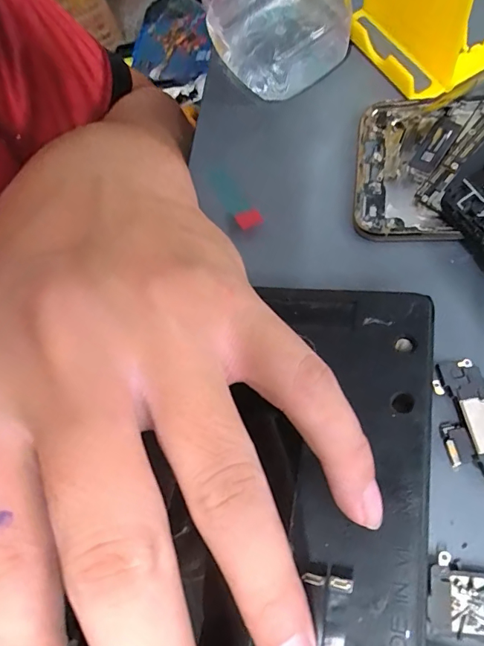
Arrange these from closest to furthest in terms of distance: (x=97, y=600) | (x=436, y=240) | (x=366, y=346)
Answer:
(x=97, y=600) < (x=366, y=346) < (x=436, y=240)

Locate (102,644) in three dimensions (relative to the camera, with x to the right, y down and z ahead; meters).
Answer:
(-0.027, 0.067, 0.086)

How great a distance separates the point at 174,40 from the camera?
0.79 meters

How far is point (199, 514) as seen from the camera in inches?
3.88

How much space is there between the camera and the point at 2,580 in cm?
10.4

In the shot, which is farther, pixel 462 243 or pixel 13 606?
pixel 462 243

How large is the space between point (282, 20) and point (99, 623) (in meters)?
0.25

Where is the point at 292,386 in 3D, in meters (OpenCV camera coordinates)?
(0.014, 0.017, 0.106)

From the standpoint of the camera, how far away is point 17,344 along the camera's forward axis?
0.10 meters

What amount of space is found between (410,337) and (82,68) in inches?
10.84

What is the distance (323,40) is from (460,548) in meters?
0.23

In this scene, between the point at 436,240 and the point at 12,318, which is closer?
the point at 12,318

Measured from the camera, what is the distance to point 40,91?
27.6 cm

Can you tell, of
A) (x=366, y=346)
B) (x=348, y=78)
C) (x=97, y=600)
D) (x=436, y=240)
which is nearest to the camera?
(x=97, y=600)

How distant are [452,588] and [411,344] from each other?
0.248 feet

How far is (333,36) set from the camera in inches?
8.42

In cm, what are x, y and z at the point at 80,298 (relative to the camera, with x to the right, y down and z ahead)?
(-3.5, -0.4, 10.4)

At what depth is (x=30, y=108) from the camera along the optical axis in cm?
27.5

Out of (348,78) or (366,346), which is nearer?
(366,346)

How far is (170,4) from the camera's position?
85.7cm

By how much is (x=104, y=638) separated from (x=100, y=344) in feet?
0.20

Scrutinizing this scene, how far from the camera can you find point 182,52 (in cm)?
76.7

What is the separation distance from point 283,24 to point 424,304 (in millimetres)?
166
